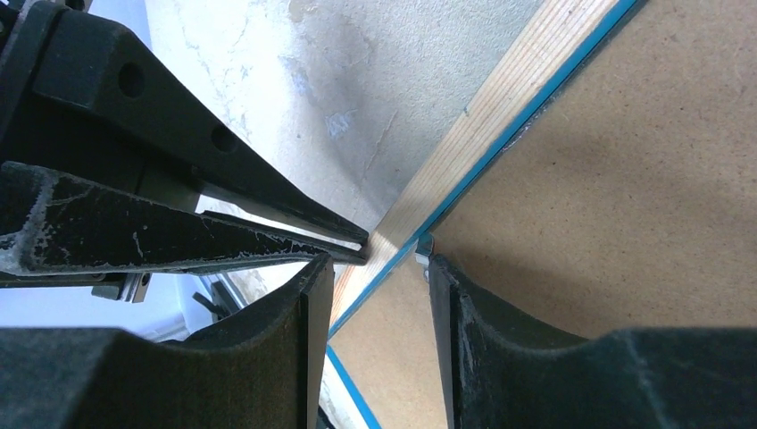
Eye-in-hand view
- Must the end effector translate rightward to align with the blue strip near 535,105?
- yes
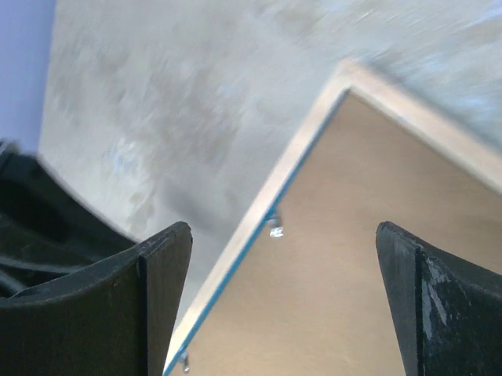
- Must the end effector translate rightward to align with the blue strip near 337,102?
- yes
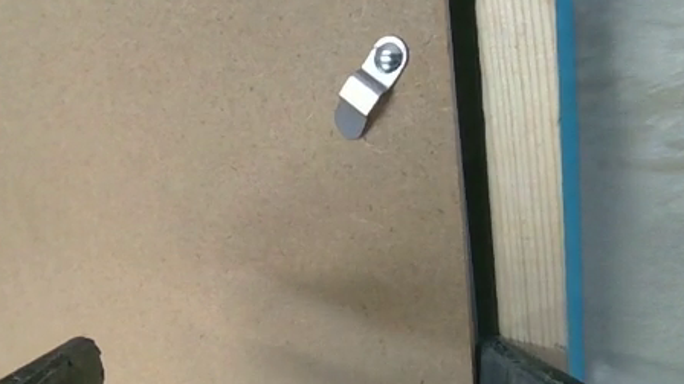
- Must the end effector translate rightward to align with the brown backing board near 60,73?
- no
